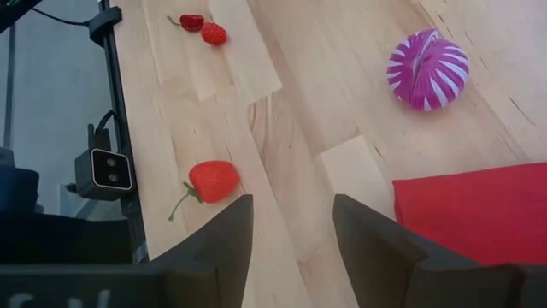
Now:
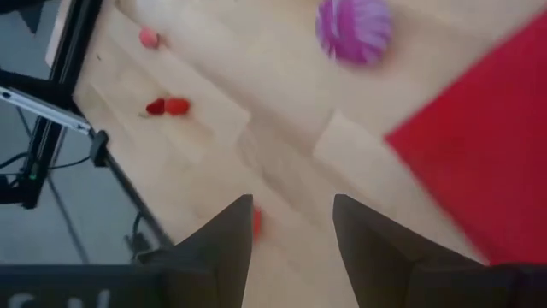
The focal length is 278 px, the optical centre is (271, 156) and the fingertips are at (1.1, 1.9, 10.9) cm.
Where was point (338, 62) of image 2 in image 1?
[393, 95]
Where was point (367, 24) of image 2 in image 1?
[442, 78]
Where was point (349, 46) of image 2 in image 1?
[417, 88]
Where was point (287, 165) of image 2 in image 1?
[289, 151]
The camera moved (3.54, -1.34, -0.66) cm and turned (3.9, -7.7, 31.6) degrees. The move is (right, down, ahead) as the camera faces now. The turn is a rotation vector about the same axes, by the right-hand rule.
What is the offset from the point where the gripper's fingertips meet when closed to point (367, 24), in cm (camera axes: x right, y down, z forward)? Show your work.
Match in image 1: (442, 78)
Lens distortion: small
Without the rotation = (442, 78) rotated by (-3.9, 7.7, -31.6) degrees = (423, 0)
Parallax in x = 423 − 367 = 56 px
Pixels from centre = 423 − 271 = 152 px
Depth = (focal length × move right − pixels from centre × move ahead) / parallax = (278 × 3.54 − 152 × (-0.66)) / 56 = (984.12 − (-100.32)) / 56 = 1084.44 / 56 = 19.4 cm
Right of the camera = (x − centre x) × depth / focal length = (367 − 271) × 19.4 / 278 = 6.7 cm
Down from the camera = (y − centre y) × depth / focal length = (24 − 156) × 19.4 / 278 = -9.2 cm
Offset = (right, down, depth) − fingertips = (6.7, -9.2, 19.4) − (1.1, 1.9, 10.9) = (5.6, -11.1, 8.5) cm
Between the fingers? no
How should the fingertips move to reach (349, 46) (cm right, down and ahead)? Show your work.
Match in image 1: (417, 88)
Lens distortion: small
Without the rotation = (417, 88) rotated by (-3.9, 7.7, -31.6) degrees = (405, 23)
Parallax in x = 405 − 349 = 56 px
Pixels from centre = 405 − 271 = 134 px
Depth = (focal length × move right − pixels from centre × move ahead) / parallax = (278 × 3.54 − 134 × (-0.66)) / 56 = (984.12 − (-88.44)) / 56 = 1072.56 / 56 = 19.2 cm
Right of the camera = (x − centre x) × depth / focal length = (349 − 271) × 19.2 / 278 = 5.4 cm
Down from the camera = (y − centre y) × depth / focal length = (46 − 156) × 19.2 / 278 = -7.6 cm
Offset = (right, down, depth) − fingertips = (5.4, -7.6, 19.2) − (1.1, 1.9, 10.9) = (4.3, -9.5, 8.3) cm
Between the fingers? no
